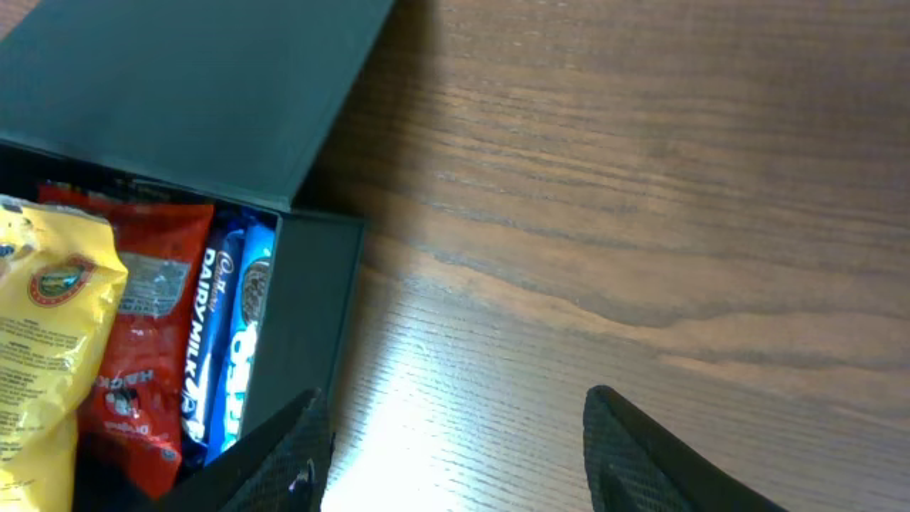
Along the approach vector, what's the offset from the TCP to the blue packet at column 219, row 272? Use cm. Approximately 14.5 cm.
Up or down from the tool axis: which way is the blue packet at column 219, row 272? You'd move down.
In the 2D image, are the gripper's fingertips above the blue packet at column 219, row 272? No.
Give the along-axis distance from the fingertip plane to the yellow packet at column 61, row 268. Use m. 0.116 m in the pointing direction.
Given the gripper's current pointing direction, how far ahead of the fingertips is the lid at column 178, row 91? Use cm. About 15.6 cm along the axis.
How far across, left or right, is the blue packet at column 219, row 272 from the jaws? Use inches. Best guess: 4.9 in left.
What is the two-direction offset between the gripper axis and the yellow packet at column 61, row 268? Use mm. Move 180 mm left and 23 mm down.
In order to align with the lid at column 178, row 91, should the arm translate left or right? The answer is left.
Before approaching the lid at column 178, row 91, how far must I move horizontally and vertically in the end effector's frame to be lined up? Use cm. You'd move 13.0 cm left and 5.1 cm up.
